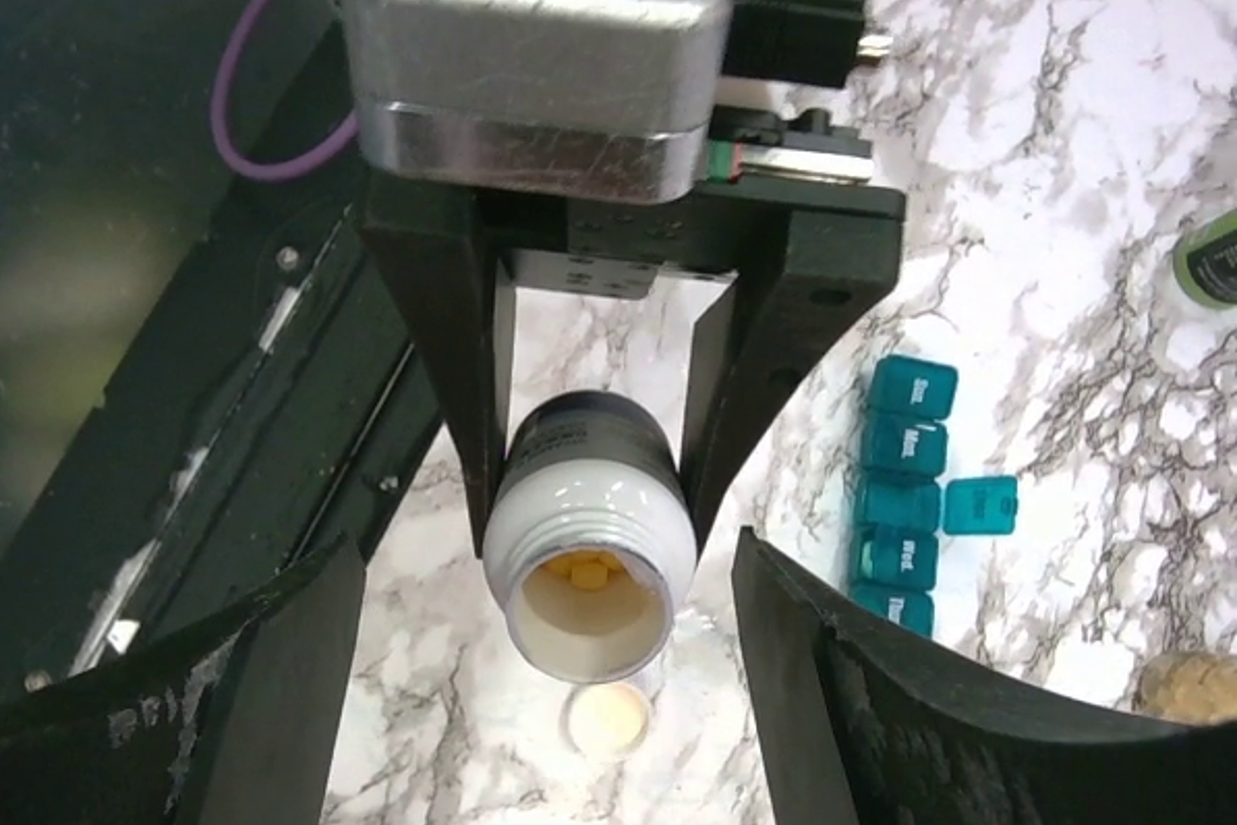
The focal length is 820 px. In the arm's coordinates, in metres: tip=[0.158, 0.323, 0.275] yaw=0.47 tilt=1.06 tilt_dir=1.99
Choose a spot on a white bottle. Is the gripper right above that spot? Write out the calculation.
White bottle: pixel (589, 550)
Going straight down, the gripper lands at: (542, 568)
Offset right in the picture ~ 0.010 m
Offset up in the picture ~ 0.004 m
Picture right, in the arm's axes = (cos(yaw), sin(yaw)) = (cos(0.47), sin(0.47)) = (0.892, 0.453)
Picture up, in the arm's axes = (-sin(yaw), cos(yaw)) = (-0.453, 0.892)
Move = offset right * picture right + offset up * picture up = 0.010 * (0.892, 0.453) + 0.004 * (-0.453, 0.892) = (0.007, 0.008) m
New position = tip + move = (0.158, 0.323) + (0.007, 0.008) = (0.165, 0.331) m
Length of the move = sqrt(0.007**2 + 0.008**2) = 0.011 m
Lined up (within 0.02 m)? 0.011 < 0.02, so yes
